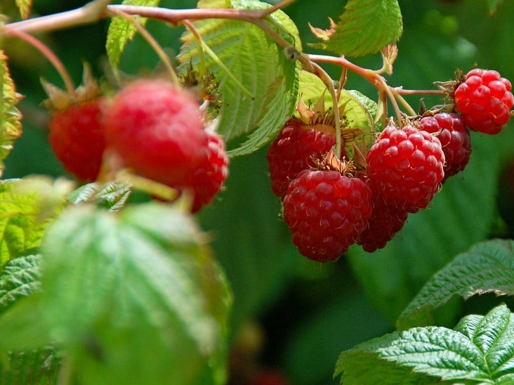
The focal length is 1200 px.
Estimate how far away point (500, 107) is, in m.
0.300
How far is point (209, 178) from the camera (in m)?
0.247
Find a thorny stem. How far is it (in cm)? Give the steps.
Position in the image: (48, 56)
Edge pixels: (7, 28), (73, 94)
Size in the image = sqrt((73 - 7)**2 + (94 - 28)**2) = 93 px
Real size ~ 1.9 cm
Depth = focal length * real size / size in the image = 1200 * 1.9 / 93 = 24.5 cm
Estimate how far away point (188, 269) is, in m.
0.196
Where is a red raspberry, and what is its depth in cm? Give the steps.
Position in the image: (156, 130)
Edge pixels: (121, 89), (191, 172)
Size in the image = sqrt((191 - 121)**2 + (172 - 89)**2) = 109 px
Real size ~ 1.9 cm
Depth = focal length * real size / size in the image = 1200 * 1.9 / 109 = 20.9 cm
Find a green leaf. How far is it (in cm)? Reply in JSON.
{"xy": [246, 69], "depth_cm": 30.1}
